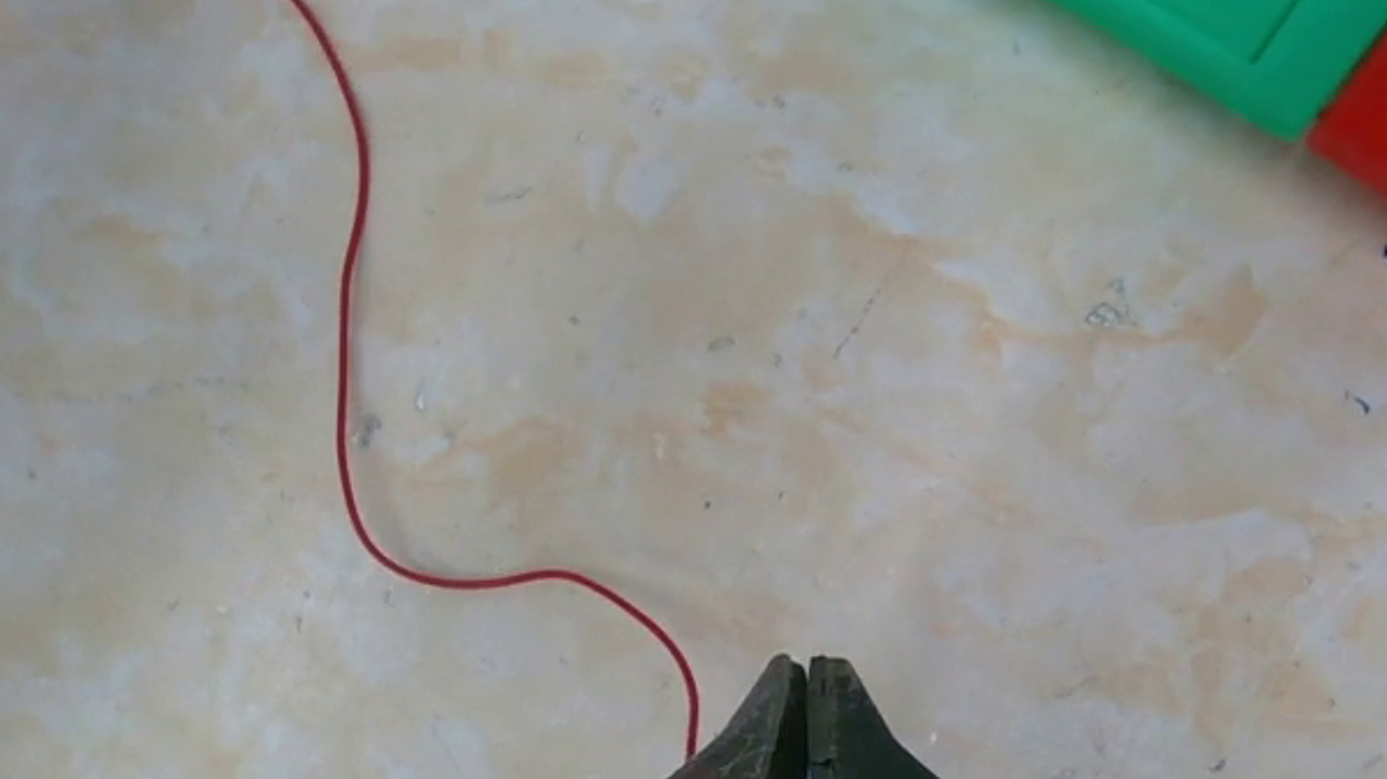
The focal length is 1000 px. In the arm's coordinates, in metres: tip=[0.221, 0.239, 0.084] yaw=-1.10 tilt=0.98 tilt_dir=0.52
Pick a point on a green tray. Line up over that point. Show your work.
Green tray: pixel (1263, 38)
Going straight down, the gripper lands at: (839, 665)
Gap right in the image ≈ 0.082 m
Gap up in the image ≈ 0.119 m
Image right, in the arm's axes = (cos(yaw), sin(yaw)) = (cos(-1.10), sin(-1.10)) = (0.454, -0.891)
Image up, in the arm's axes = (-sin(yaw), cos(yaw)) = (0.891, 0.454)
Move = gap right · image right + gap up · image up = 0.082 · (0.454, -0.891) + 0.119 · (0.891, 0.454) = (0.143, -0.019) m
Goal = tip + move = (0.221, 0.239) + (0.143, -0.019) = (0.364, 0.220) m
Length of the move = √(0.143² + (-0.019)²) = 0.144 m
Lined up before moving (within 0.02 m)? 0.144 ≥ 0.02, so no
